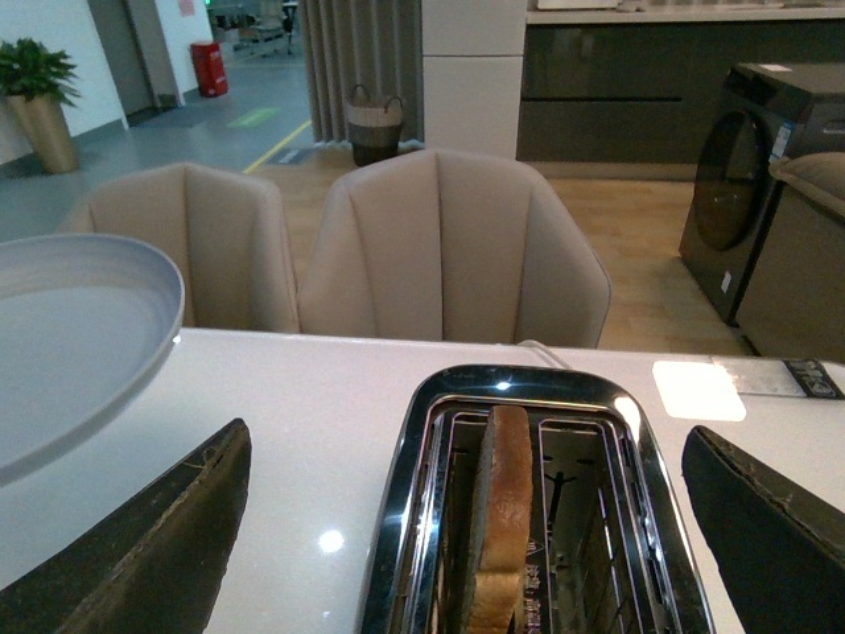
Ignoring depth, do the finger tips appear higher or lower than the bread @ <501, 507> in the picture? Higher
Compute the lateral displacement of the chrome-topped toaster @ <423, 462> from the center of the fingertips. 0.3 in to the left
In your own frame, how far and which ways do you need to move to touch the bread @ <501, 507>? 1.0 in to the right, 4.2 in down, 2.9 in forward
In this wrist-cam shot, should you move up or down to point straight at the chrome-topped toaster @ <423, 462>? Down
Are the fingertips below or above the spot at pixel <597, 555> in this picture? Above
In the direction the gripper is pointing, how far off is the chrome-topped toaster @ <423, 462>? 5.7 in
